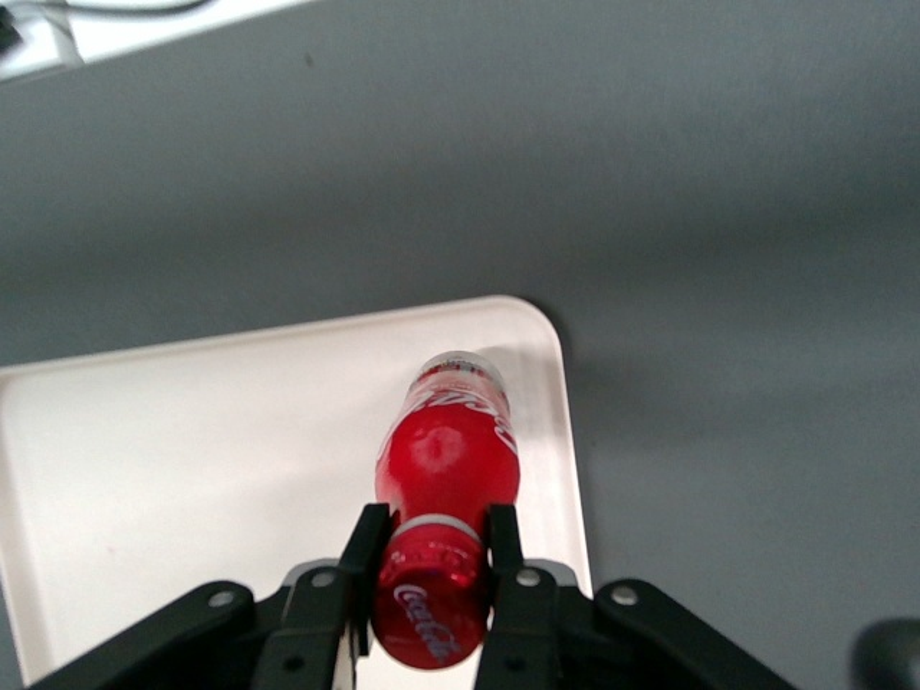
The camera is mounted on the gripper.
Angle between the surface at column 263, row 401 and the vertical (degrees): 90
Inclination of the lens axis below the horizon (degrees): 82
